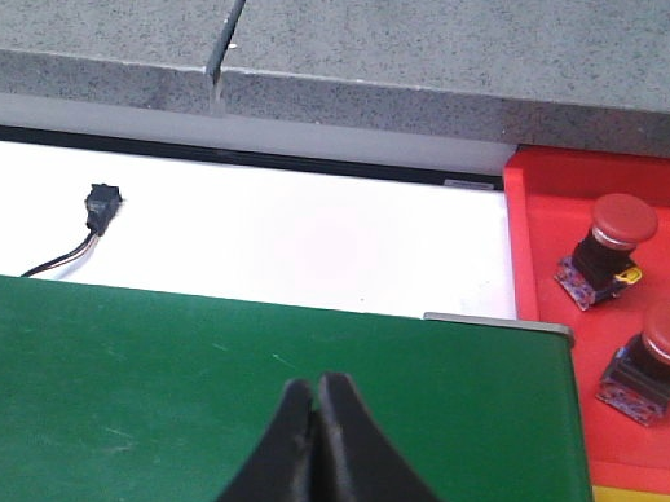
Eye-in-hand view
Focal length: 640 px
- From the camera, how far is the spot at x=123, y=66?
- About 0.434 meters
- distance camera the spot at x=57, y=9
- About 0.469 meters
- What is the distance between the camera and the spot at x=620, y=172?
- About 0.469 meters
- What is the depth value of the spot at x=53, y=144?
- About 0.515 meters
